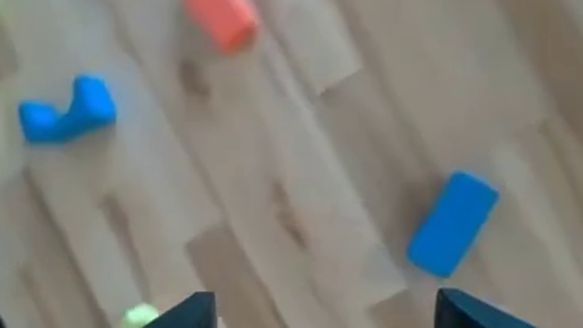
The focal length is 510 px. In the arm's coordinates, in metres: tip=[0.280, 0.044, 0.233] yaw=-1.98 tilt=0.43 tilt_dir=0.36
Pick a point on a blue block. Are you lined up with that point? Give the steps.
Blue block: at (452, 222)
Where the gripper would land: (409, 230)
Offset right in the picture ≈ 0.027 m
Offset up in the picture ≈ 0.007 m
Picture right, in the arm's axes = (cos(yaw), sin(yaw)) = (cos(-1.98), sin(-1.98)) = (-0.398, -0.917)
Picture up, in the arm's axes = (-sin(yaw), cos(yaw)) = (0.917, -0.398)
Move = offset right × picture right + offset up × picture up = 0.027 × (-0.398, -0.917) + 0.007 × (0.917, -0.398) = (-0.004, -0.028) m
Goal = tip + move = (0.280, 0.044) + (-0.004, -0.028) = (0.276, 0.016) m
Length of the move = √((-0.004)² + (-0.028)²) = 0.028 m
Lined up (within 0.02 m)? 0.028 ≥ 0.02, so no
